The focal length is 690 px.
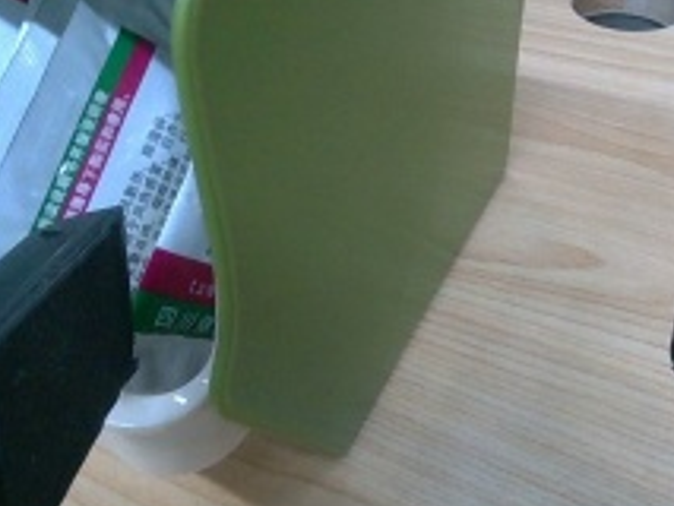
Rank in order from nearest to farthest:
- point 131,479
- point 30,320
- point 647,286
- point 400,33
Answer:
1. point 30,320
2. point 400,33
3. point 131,479
4. point 647,286

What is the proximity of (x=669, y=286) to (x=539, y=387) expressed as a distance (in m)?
0.05

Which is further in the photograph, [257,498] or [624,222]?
[624,222]

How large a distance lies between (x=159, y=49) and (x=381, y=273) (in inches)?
2.57

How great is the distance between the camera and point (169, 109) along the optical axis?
12.9 cm

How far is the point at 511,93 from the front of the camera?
8.18 inches

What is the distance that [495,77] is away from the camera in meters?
0.19

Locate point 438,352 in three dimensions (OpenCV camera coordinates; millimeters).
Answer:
(27, 27, 187)

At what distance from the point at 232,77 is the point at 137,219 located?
0.05 meters

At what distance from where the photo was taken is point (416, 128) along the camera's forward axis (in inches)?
5.61

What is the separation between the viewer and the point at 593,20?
12.82 inches

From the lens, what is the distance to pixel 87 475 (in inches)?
6.73

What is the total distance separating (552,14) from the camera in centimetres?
30.7

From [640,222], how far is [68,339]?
0.609 ft

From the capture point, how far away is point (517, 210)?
0.22 m

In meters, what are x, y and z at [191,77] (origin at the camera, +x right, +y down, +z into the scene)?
(-0.016, -0.019, 0.075)

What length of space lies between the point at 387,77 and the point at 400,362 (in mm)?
88

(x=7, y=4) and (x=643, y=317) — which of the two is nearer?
(x=7, y=4)

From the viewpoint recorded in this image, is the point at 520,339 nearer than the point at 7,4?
No

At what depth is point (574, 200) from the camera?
22.2cm

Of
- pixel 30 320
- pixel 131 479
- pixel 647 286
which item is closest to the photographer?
pixel 30 320

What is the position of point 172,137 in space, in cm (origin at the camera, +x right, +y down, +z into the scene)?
(-3.1, -2.2, 12.9)

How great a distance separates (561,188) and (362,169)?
124mm
